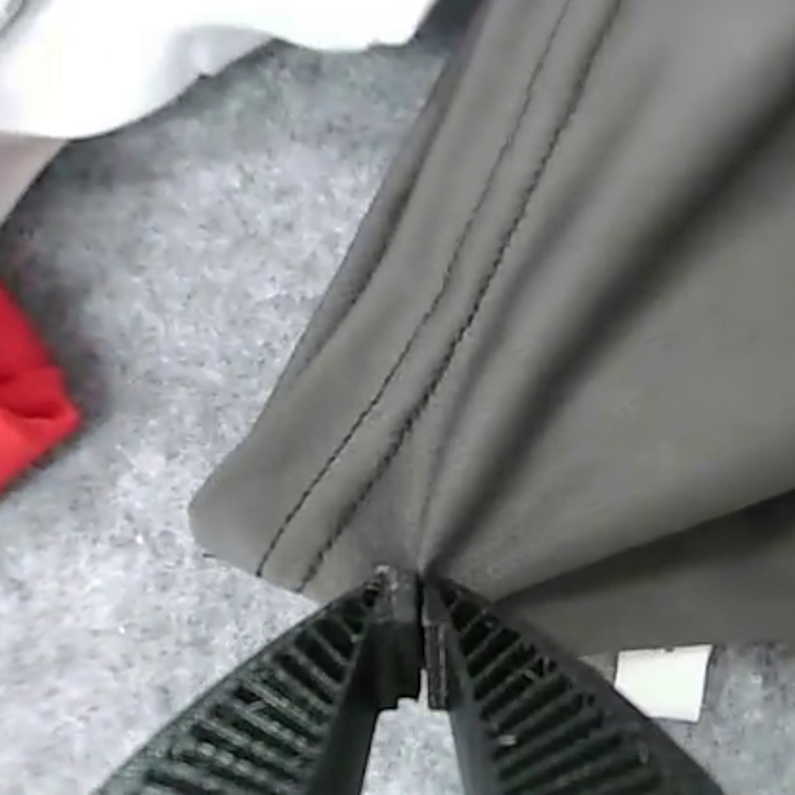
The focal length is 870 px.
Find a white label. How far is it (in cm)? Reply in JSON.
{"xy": [660, 679], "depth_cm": 14.5}
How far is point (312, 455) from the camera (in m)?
0.142
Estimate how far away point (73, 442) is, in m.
0.157
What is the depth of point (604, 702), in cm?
9.7
